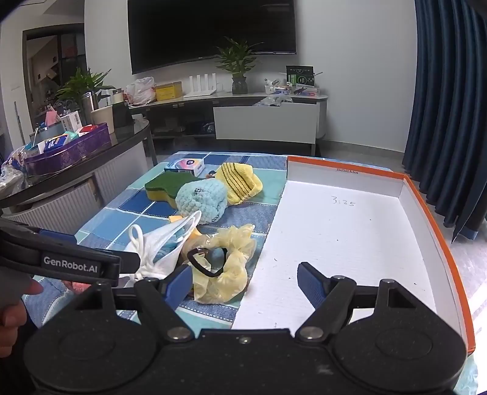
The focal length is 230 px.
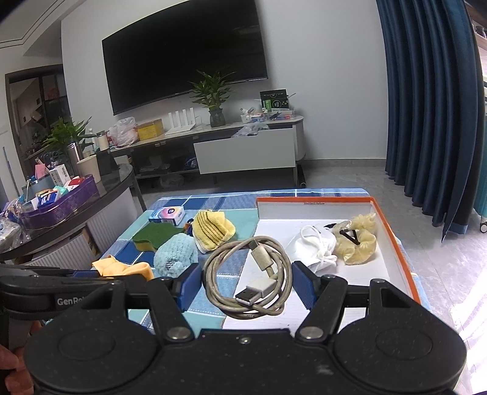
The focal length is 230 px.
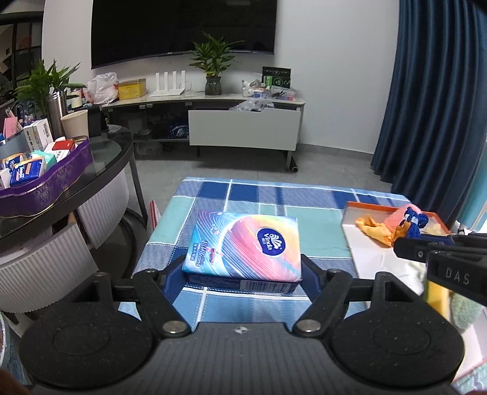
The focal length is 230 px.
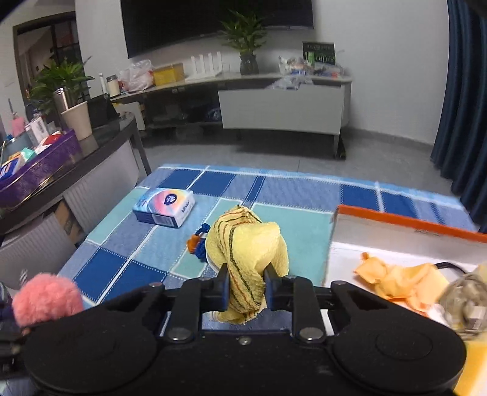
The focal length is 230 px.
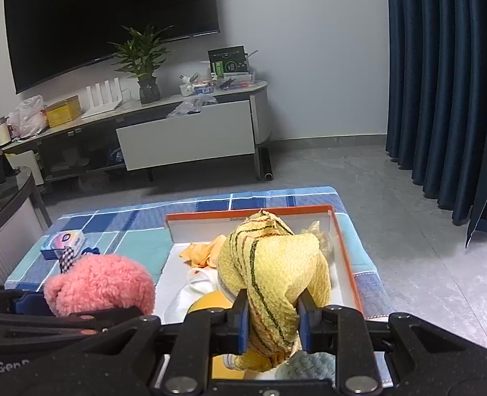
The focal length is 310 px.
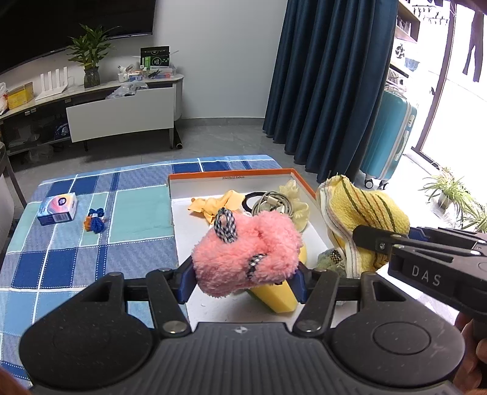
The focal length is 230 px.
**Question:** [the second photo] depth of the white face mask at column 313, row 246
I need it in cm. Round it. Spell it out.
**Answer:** thirty centimetres

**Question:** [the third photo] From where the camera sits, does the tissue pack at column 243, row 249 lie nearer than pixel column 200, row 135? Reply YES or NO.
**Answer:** YES

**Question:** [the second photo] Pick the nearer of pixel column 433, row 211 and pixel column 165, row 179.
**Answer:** pixel column 433, row 211

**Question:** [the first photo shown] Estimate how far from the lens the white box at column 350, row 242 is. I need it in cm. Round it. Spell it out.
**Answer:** twenty-seven centimetres

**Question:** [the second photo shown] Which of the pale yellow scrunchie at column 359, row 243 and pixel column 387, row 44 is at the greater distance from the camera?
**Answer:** pixel column 387, row 44

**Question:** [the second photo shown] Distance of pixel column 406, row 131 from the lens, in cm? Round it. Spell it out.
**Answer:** one hundred ten centimetres

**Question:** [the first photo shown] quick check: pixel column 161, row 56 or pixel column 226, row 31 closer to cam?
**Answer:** pixel column 226, row 31

